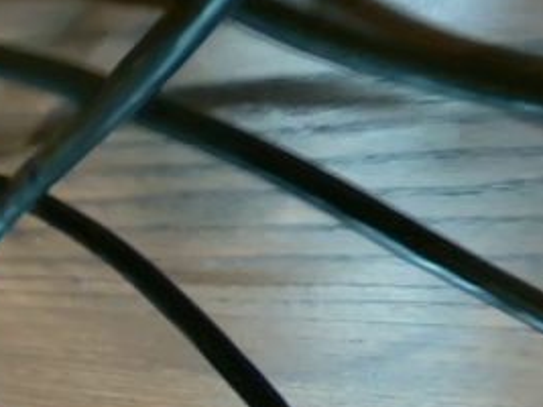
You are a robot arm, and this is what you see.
- I'd like the distance from the camera to the spot at (226,45). I need it in mm. Digits only.
= 95
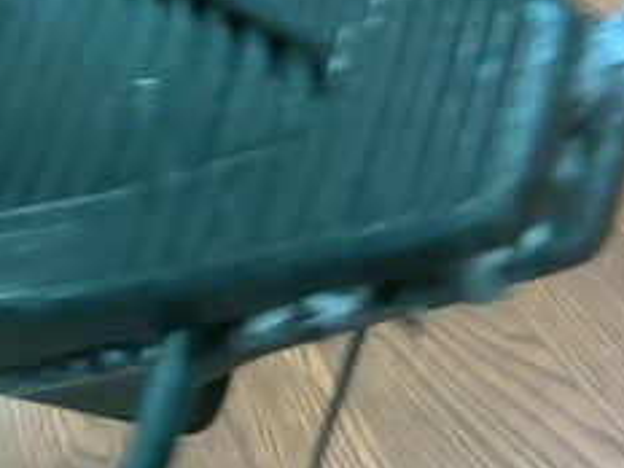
- I'd like the distance from the camera to the spot at (334,345). I need it in mm. Digits only.
= 607
